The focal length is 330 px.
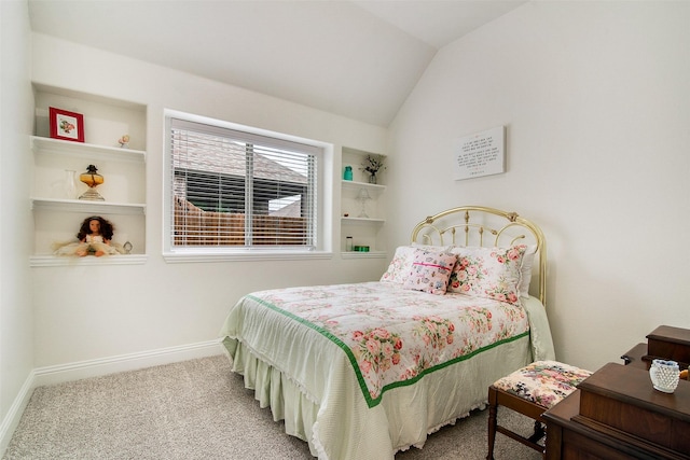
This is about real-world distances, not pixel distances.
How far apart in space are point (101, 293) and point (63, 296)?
23 cm

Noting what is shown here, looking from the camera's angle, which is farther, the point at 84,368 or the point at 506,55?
the point at 506,55

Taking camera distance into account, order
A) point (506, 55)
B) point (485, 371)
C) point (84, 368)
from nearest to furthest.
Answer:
point (485, 371) < point (84, 368) < point (506, 55)

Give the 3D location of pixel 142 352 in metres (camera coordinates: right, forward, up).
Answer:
(-1.62, 2.62, -0.99)

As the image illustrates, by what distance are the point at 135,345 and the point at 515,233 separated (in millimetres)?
3251

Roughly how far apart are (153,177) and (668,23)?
3.73 meters

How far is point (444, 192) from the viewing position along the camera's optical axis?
3361mm

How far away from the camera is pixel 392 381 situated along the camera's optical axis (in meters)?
1.47

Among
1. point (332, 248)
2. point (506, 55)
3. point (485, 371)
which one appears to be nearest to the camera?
point (485, 371)

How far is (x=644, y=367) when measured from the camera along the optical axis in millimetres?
1350

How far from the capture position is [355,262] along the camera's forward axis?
388 centimetres

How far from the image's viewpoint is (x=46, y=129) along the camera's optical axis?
2.40 metres

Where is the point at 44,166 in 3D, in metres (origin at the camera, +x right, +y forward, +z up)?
(-2.22, 2.41, 0.47)

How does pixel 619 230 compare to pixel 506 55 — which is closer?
pixel 619 230

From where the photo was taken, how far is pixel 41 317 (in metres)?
2.29

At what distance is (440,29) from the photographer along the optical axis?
313cm

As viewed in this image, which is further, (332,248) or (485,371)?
(332,248)

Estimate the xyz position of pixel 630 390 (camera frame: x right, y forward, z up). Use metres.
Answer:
(0.70, 0.80, -0.39)

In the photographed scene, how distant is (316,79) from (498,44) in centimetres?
170

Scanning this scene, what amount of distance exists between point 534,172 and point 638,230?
806 millimetres

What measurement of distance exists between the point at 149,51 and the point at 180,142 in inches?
29.4

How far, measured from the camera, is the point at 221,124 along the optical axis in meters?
3.10

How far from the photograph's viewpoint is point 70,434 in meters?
1.72
